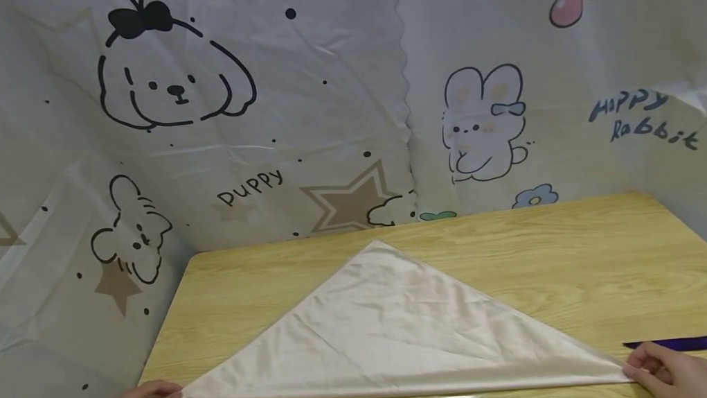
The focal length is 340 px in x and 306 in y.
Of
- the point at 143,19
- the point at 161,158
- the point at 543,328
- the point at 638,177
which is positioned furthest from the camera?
the point at 638,177

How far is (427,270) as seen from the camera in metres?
0.649

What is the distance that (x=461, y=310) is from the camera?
57.4cm

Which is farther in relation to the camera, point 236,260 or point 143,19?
point 236,260

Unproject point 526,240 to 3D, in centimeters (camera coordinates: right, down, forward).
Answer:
(33.5, 8.9, 67.4)

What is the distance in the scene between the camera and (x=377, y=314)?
593 mm

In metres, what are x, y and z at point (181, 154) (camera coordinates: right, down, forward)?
(-0.298, -0.085, 0.593)

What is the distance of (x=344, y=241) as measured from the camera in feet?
2.485

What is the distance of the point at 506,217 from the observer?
73.1cm

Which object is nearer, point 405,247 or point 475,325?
point 475,325

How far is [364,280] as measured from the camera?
25.75 inches

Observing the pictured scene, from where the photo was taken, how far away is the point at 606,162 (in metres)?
0.669

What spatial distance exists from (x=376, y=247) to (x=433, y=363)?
272 millimetres

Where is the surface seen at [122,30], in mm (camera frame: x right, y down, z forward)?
(-298, -241, 448)

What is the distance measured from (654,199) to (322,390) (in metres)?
0.746

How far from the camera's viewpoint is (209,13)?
1.454 feet

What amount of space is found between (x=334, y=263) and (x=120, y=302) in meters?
0.387

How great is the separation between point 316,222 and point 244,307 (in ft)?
0.770

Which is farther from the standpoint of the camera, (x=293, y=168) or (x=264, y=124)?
(x=293, y=168)

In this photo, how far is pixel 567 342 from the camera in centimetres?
50.7

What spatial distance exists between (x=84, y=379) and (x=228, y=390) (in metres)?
0.203

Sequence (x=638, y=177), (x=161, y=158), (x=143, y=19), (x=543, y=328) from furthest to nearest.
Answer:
(x=638, y=177) > (x=161, y=158) > (x=543, y=328) > (x=143, y=19)

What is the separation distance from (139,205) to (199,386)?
15.77 inches
